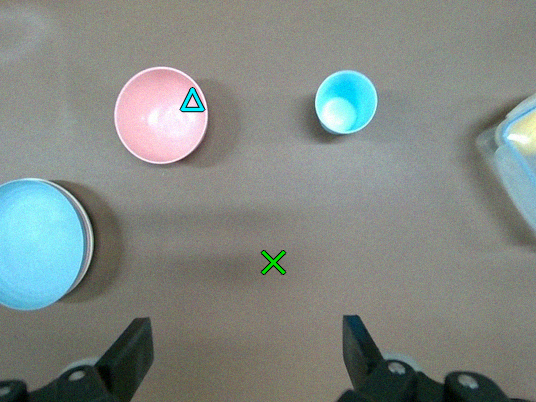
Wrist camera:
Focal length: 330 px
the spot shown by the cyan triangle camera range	0.482 m
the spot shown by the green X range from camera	0.500 m
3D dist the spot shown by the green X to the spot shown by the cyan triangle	0.274 m
